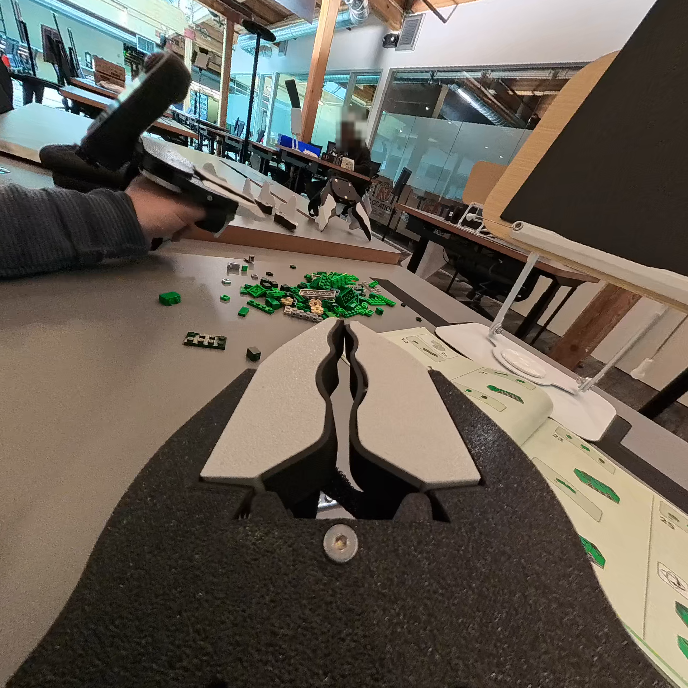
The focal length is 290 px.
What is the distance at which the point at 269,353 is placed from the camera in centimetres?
26.8

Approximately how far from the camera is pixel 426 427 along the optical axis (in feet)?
0.247

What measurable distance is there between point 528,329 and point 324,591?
2081mm

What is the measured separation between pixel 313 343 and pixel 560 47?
191.90 inches

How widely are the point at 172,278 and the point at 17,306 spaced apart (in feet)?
0.424

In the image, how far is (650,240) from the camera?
0.966 feet

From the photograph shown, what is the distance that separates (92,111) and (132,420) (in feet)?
9.806

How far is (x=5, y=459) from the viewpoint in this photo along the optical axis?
136 mm

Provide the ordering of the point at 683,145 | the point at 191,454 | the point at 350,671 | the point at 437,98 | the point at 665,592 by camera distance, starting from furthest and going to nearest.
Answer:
the point at 437,98, the point at 683,145, the point at 665,592, the point at 191,454, the point at 350,671

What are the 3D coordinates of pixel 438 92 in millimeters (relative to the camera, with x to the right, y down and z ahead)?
(1397, -3733, 4287)

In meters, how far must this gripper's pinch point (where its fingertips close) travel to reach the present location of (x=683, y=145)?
0.418

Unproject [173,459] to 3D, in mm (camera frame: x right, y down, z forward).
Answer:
(-39, 27, 67)

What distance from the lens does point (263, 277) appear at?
0.411 m

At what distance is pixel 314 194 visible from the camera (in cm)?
357.6

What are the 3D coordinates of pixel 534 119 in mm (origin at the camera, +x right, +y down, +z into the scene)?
(2214, -2606, 3355)

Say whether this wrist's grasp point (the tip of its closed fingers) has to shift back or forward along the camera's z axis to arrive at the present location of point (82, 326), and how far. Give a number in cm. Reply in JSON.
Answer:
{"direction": "forward", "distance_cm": 8.0}

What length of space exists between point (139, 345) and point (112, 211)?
0.154 metres

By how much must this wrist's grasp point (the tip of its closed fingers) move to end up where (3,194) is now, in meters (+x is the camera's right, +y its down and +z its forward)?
(-0.269, -0.109, 0.084)

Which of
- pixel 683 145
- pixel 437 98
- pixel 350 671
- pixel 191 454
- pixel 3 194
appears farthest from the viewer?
pixel 437 98

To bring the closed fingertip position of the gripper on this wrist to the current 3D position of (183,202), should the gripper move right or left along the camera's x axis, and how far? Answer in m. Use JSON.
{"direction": "left", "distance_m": 0.178}

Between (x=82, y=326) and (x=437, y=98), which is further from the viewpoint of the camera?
(x=437, y=98)

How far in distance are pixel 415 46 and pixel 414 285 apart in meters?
5.890

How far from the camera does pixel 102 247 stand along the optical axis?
11.02 inches

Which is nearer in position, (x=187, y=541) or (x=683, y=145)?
(x=187, y=541)

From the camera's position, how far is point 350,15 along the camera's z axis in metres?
4.068

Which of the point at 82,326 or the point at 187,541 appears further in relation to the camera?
the point at 82,326

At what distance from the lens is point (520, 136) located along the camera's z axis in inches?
136.84
